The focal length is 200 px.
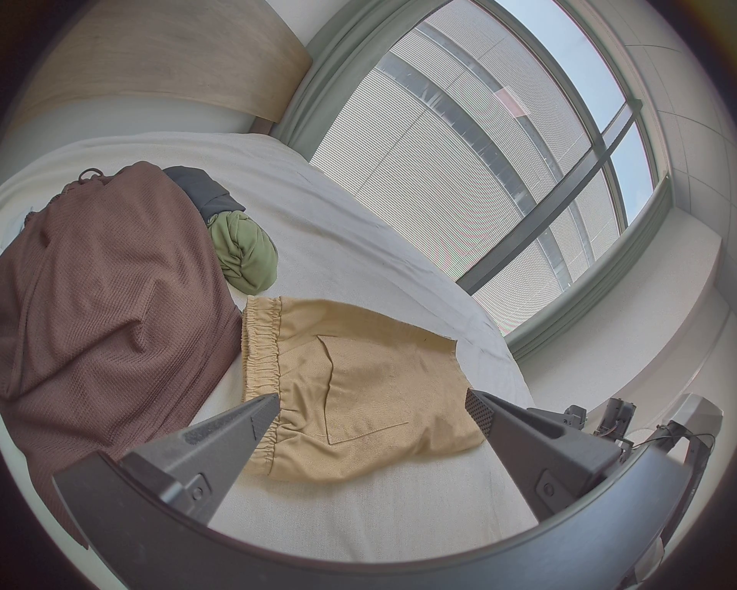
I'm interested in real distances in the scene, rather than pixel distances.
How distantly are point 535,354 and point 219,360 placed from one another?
230.3cm

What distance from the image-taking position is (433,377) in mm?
344

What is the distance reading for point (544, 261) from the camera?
1194mm

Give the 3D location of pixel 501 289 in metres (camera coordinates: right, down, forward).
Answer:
(1.024, -0.047, 1.353)

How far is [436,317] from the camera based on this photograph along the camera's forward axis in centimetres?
58.7

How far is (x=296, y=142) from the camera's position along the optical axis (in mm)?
853

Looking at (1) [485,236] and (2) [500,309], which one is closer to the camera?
(1) [485,236]

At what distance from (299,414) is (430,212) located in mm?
1285

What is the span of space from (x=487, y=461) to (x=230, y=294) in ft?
1.75

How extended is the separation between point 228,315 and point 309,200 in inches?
18.51

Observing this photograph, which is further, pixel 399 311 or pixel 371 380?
pixel 399 311

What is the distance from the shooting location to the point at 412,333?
0.36 m

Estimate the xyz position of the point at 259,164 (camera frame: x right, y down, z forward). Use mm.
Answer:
(-327, -392, 485)

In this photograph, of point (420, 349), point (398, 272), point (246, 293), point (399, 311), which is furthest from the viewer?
point (398, 272)

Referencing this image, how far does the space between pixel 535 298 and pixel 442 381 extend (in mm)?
1611

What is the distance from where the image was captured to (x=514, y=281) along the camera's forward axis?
131.1 centimetres

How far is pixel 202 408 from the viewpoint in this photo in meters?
0.12

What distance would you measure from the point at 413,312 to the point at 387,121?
3.489 ft

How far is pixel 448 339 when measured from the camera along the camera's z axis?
0.45 m

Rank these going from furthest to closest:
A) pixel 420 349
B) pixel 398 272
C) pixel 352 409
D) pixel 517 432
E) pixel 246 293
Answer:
1. pixel 398 272
2. pixel 420 349
3. pixel 246 293
4. pixel 352 409
5. pixel 517 432

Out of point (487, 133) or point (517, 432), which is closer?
point (517, 432)

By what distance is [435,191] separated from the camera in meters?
1.10

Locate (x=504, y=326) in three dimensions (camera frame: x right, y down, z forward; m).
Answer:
(1.192, 0.270, 1.525)
